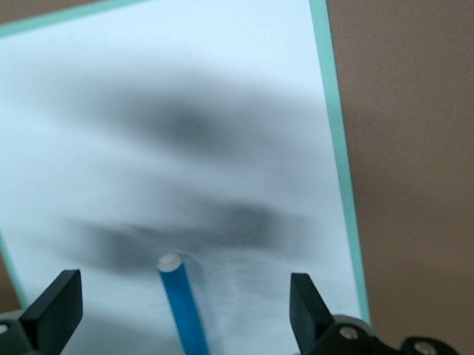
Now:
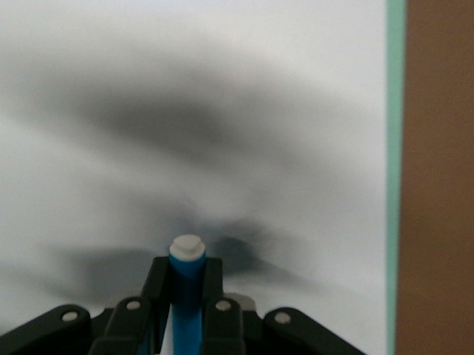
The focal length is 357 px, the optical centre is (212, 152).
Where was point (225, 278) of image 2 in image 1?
[228, 250]
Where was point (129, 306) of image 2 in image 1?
on the gripper
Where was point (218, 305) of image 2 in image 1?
on the gripper
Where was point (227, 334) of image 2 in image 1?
on the gripper
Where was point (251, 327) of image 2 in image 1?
on the gripper
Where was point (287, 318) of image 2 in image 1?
on the gripper
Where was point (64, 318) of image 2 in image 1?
on the gripper
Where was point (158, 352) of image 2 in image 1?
on the gripper
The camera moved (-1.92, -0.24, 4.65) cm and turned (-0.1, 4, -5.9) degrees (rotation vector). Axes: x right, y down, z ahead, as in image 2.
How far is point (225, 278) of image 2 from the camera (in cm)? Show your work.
Match in image 1: (228, 250)
Lens distortion: small
Corrected for the turn = (228, 250) rotated by (0.1, -4, 5.9) degrees = (193, 249)
Parallax in x = 193 − 225 = -32 px
Pixels from centre = 193 − 212 = -19 px
Depth = (focal length × move right − pixels from centre × move ahead) ÷ parallax = (357 × (-1.92) − (-19) × 4.65) ÷ (-32) = (-685.44 − (-88.35)) ÷ (-32) = -597.09 ÷ (-32) = 18.7 cm
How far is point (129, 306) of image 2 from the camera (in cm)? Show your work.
Match in image 1: it moves with the camera, so can't triangulate
Depth ≈ 11.7 cm
